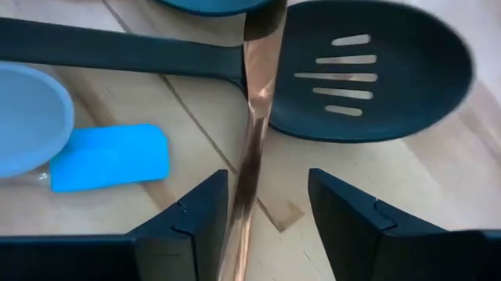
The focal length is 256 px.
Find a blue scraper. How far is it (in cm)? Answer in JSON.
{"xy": [110, 156], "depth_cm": 13.2}
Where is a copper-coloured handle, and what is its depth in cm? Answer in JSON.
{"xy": [254, 117], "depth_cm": 13.0}
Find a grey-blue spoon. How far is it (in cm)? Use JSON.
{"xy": [28, 117], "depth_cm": 12.0}
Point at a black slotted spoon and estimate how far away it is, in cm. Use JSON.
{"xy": [368, 74], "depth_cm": 13.3}
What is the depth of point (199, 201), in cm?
7.5
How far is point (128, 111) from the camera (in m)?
0.14
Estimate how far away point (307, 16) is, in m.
0.13
